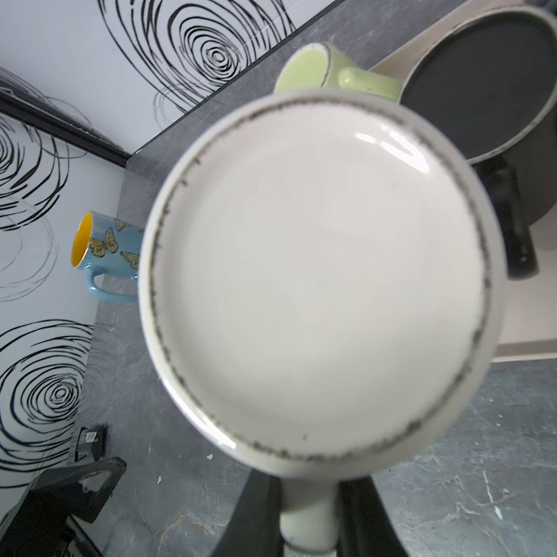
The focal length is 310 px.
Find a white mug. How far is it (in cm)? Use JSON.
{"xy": [321, 279], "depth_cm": 7.0}
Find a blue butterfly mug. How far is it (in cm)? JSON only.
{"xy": [108, 238], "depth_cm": 46.6}
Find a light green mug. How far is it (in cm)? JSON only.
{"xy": [318, 66], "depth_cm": 22.0}
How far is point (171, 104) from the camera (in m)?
0.642
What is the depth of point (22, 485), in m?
0.638
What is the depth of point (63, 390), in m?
0.698
